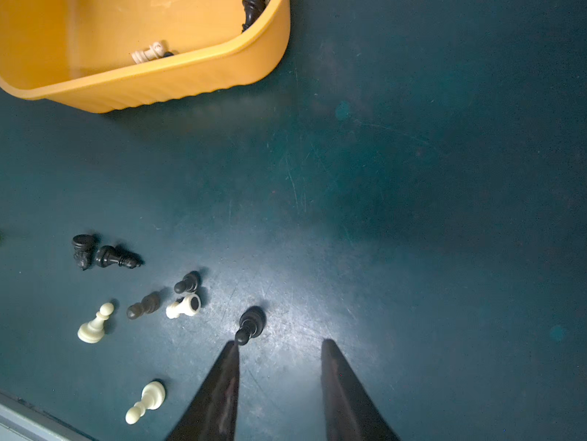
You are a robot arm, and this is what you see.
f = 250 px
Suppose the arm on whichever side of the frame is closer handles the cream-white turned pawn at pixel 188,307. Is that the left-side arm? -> yes
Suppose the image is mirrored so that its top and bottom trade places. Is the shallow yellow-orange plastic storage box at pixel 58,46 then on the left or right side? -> left
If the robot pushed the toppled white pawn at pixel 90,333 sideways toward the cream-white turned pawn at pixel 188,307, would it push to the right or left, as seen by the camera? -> right
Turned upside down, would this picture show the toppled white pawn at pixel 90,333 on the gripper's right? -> yes
